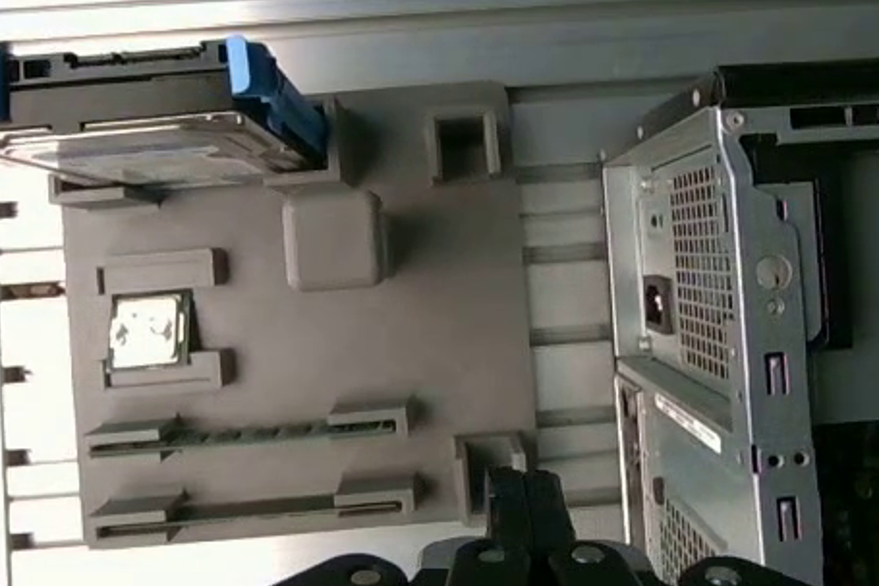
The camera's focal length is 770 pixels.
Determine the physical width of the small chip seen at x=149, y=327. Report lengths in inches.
Roughly 1.4 in.
